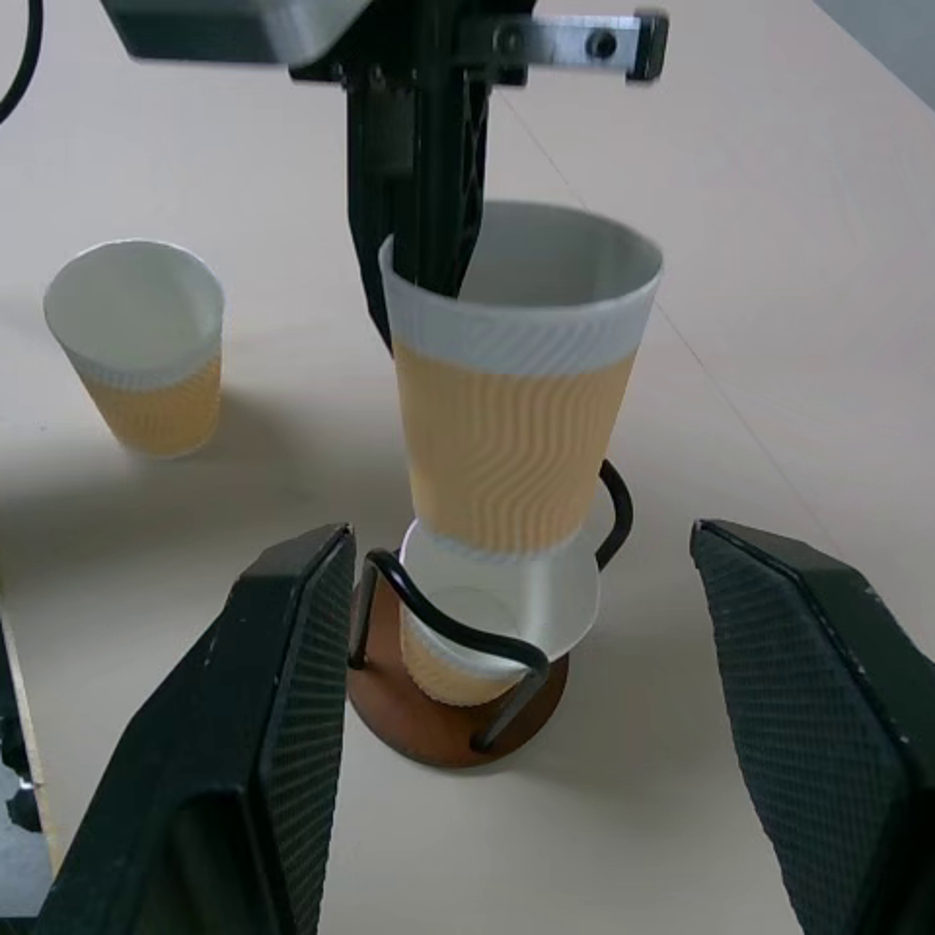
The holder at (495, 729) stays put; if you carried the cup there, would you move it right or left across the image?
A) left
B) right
B
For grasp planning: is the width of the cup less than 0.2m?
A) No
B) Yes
B
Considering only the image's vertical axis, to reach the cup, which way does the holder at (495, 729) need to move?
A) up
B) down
A
